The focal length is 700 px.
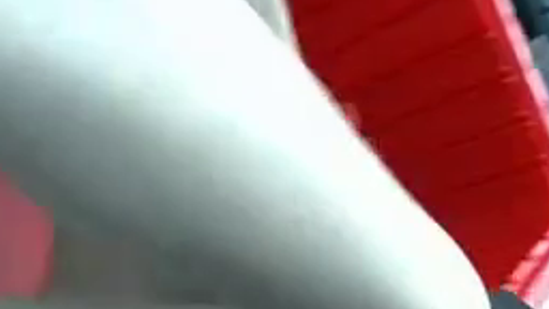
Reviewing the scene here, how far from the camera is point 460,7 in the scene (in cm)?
47.1

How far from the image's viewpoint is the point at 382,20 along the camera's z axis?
50.7 centimetres

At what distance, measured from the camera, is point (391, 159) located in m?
0.547

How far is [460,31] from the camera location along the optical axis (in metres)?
0.477

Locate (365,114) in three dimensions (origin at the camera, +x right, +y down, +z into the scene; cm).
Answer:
(7.3, -3.1, 54.5)

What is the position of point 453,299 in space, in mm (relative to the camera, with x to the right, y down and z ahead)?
(21, 17, 78)

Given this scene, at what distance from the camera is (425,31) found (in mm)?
491

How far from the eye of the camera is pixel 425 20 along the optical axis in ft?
1.602

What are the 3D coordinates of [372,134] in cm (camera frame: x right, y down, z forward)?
(7.8, -1.6, 54.8)

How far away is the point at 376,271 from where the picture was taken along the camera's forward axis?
0.252 ft

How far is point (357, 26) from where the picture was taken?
52.1 cm

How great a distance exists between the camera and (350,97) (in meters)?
0.547
